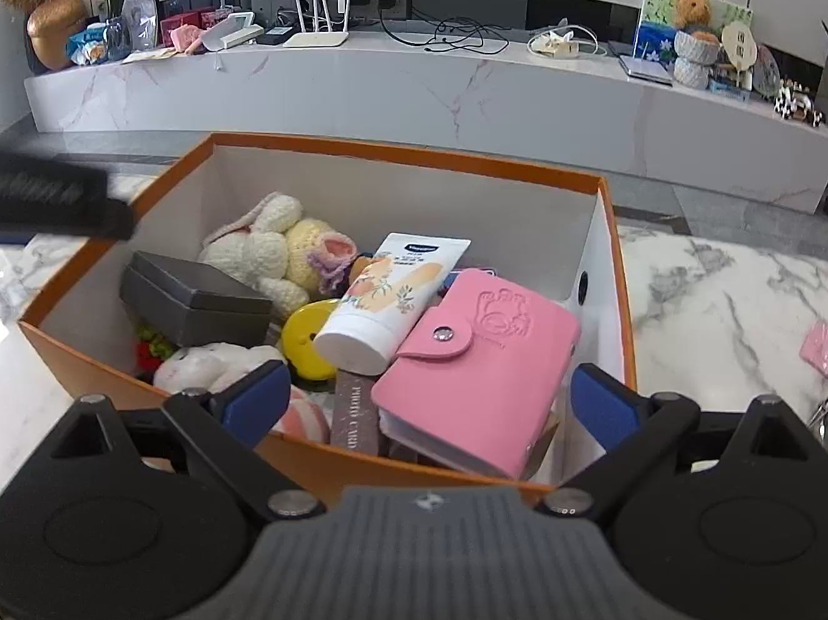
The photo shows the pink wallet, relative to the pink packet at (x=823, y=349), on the left.
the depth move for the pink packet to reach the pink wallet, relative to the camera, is closer
